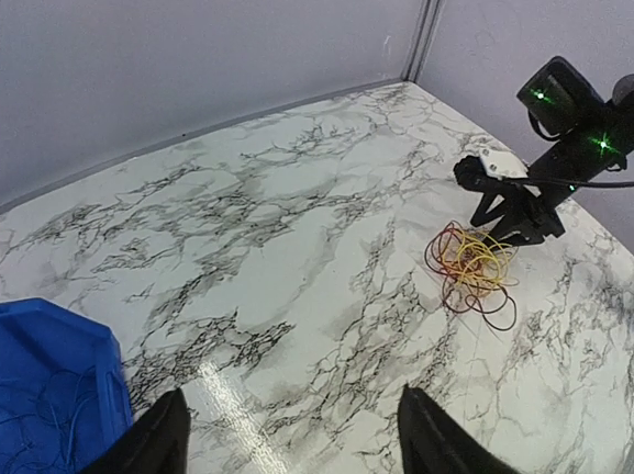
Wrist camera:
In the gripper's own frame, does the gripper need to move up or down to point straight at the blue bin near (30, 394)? It's down in the gripper's frame.
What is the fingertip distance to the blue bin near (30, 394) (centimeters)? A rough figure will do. It's 30cm.
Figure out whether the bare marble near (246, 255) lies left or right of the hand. Left, that's it.
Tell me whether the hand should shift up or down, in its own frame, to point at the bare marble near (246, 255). It's down.
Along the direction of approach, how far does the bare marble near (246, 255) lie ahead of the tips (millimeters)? Close to 279mm.
